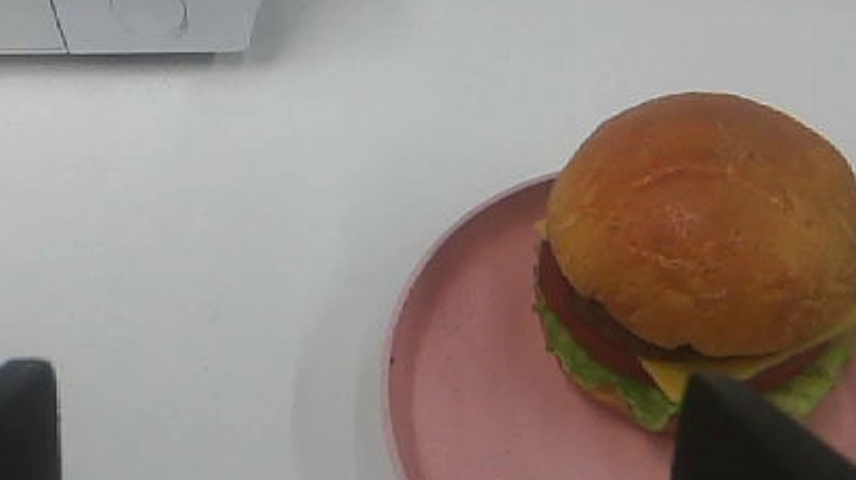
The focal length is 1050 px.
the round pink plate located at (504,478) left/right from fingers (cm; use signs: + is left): -4.9
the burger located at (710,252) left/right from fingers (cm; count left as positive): -10.7
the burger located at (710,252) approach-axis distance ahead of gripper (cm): 19.1
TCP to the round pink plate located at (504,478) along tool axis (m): 0.205
